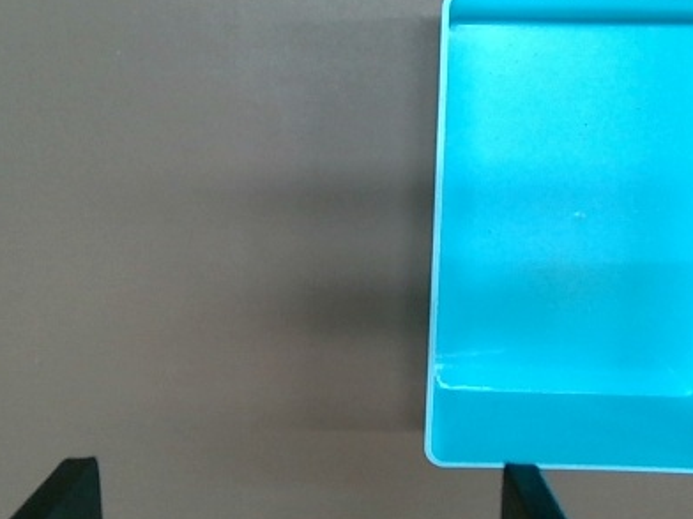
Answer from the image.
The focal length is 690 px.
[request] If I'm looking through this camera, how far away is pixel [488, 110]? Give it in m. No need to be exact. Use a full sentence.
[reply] Pixel [488, 110] is at a depth of 0.51 m.
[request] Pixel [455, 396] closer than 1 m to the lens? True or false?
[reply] true
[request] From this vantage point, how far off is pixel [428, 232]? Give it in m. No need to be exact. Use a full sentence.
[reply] Pixel [428, 232] appears at a camera distance of 0.54 m.
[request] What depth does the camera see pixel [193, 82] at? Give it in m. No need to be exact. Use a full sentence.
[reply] The camera sees pixel [193, 82] at a depth of 0.52 m.
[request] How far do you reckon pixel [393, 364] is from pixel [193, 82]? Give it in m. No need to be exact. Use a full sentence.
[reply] The distance from pixel [393, 364] to pixel [193, 82] is 0.28 m.
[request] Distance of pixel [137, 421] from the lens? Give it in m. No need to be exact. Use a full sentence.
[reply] Relative to the camera, pixel [137, 421] sits at a depth of 0.60 m.
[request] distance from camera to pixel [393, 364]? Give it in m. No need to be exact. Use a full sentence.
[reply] The distance between the lens and pixel [393, 364] is 0.57 m.
